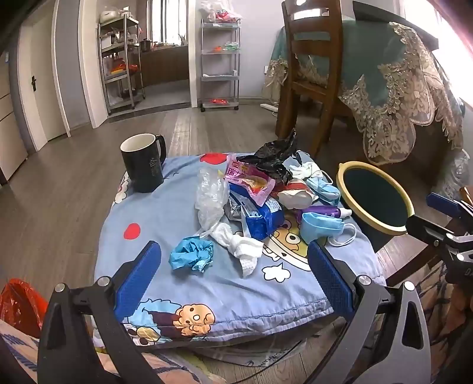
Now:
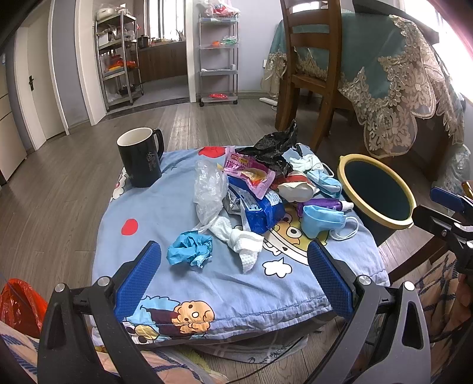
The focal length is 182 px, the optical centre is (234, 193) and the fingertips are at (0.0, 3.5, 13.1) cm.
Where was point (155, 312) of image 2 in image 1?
[156, 315]
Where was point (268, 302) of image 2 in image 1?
[267, 306]
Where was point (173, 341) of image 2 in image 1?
[173, 343]
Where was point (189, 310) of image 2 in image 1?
[190, 313]
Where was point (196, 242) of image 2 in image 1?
[197, 247]
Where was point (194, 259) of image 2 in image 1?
[195, 264]
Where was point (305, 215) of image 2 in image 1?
[304, 222]
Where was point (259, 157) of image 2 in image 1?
[260, 166]
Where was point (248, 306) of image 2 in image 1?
[248, 309]
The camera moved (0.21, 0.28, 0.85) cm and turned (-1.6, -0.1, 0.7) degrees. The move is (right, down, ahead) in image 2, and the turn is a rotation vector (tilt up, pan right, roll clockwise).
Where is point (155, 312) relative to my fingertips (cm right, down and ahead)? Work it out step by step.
Same point in image 1: (156, 315)
Lens distortion: too large to triangulate
Depth by eye: about 18.7 cm
Right of the camera: about -10.5 cm
Down from the camera: about 15.8 cm
From the fingertips = (right, down, depth) - fingertips = (-10.5, 15.8, 18.7) - (0.0, 3.5, 13.1) = (-10.5, 12.3, 5.6) cm
Would closing now pinch that exact spot? no
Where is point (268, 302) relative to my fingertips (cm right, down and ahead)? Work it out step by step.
Same point in image 1: (267, 306)
Lens distortion: too large to triangulate
Depth by eye: about 20.7 cm
Right of the camera: about 4.5 cm
Down from the camera: about 14.4 cm
From the fingertips = (right, down, depth) - fingertips = (4.5, 14.4, 20.7) - (0.0, 3.5, 13.1) = (4.5, 10.9, 7.6) cm
Would closing now pinch that exact spot? no
